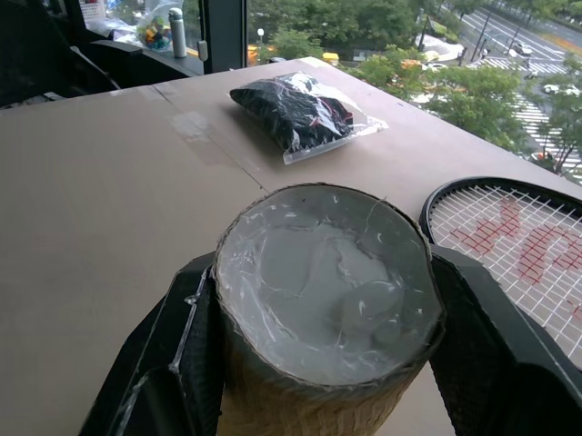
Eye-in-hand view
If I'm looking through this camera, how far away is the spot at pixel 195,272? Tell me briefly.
Relative to the camera, the spot at pixel 195,272 sits at a depth of 8.1 centimeters.
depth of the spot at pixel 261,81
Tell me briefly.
The spot at pixel 261,81 appears at a camera distance of 54.8 centimeters.
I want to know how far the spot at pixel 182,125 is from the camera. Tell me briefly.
The range from the camera to the spot at pixel 182,125 is 52.9 centimeters.
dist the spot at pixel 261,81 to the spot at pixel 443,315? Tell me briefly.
Between the spot at pixel 261,81 and the spot at pixel 443,315, the distance is 53.3 centimeters.
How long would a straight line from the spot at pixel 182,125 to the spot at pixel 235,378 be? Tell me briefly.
From the spot at pixel 182,125 to the spot at pixel 235,378 it is 50.2 centimeters.
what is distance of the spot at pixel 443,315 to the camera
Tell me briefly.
Looking through the camera, the spot at pixel 443,315 is about 7.3 centimeters away.
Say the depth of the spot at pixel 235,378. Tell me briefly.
Seen from the camera, the spot at pixel 235,378 lies at a depth of 7.9 centimeters.
